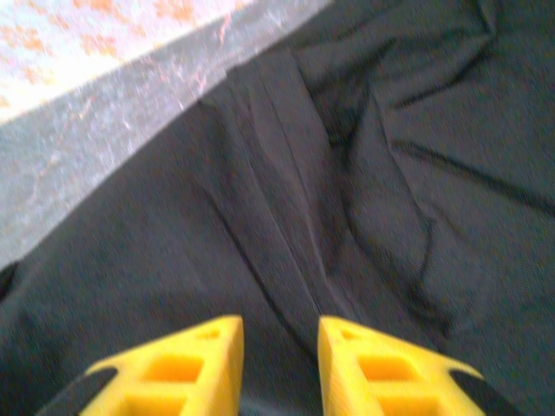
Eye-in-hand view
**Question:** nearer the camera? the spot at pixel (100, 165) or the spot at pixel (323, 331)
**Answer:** The spot at pixel (323, 331)

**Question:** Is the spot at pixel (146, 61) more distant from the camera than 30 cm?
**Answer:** Yes

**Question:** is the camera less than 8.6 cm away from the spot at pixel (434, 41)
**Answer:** No

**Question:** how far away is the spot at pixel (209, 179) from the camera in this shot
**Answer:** 20.8 cm

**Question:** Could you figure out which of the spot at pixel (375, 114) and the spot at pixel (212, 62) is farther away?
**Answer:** The spot at pixel (212, 62)

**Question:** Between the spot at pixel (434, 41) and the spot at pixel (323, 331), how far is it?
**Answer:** 18.9 cm

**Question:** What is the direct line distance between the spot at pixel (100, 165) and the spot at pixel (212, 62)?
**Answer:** 22.9 cm

